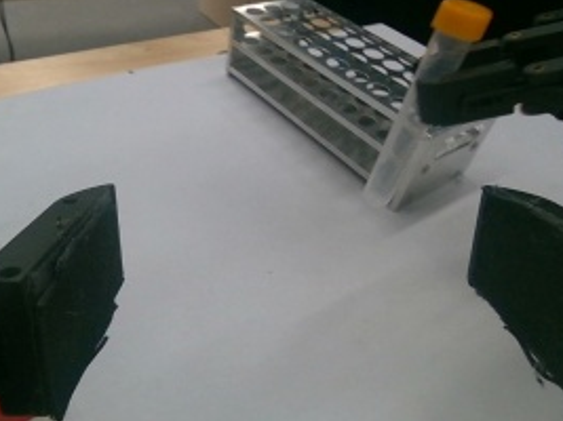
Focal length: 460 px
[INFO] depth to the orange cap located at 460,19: 7.4 inches.
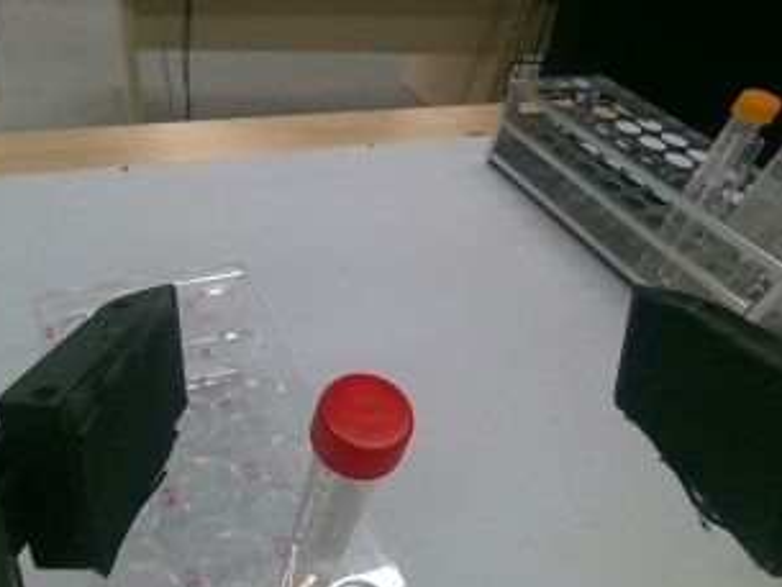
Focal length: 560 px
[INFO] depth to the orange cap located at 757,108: 12.1 inches.
